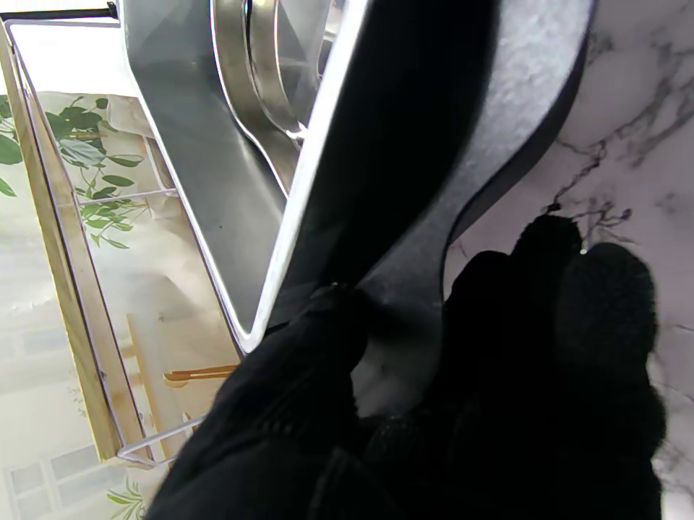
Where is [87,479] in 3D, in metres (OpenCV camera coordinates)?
(-0.420, 0.357, 0.650)

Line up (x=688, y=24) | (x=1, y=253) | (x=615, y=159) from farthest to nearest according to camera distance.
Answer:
(x=1, y=253) > (x=615, y=159) > (x=688, y=24)

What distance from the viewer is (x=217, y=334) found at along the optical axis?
0.897 m

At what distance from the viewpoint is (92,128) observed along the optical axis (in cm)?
95.4

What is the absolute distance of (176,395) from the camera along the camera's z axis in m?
0.812

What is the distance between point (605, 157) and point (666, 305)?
0.054m

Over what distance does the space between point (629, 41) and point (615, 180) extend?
42mm

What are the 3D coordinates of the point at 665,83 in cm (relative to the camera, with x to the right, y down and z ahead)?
(9.4, -5.2, 11.1)

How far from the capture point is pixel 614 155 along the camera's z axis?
128mm

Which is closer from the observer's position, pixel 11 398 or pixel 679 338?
pixel 679 338

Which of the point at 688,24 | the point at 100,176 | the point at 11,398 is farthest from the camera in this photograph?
the point at 100,176

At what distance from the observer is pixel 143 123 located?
39.98 inches

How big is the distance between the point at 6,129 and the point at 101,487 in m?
0.751

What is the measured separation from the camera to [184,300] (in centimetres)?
89.9

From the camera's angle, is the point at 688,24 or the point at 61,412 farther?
the point at 61,412

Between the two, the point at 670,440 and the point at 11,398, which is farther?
the point at 11,398

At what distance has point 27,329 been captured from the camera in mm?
719

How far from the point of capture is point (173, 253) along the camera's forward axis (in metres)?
0.925

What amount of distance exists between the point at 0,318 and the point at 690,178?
924mm

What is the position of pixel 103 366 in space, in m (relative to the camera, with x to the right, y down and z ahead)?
(-0.166, 0.074, 0.280)

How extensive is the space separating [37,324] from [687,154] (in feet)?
2.985

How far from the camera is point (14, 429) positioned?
0.638 m

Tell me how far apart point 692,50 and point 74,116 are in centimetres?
113.0
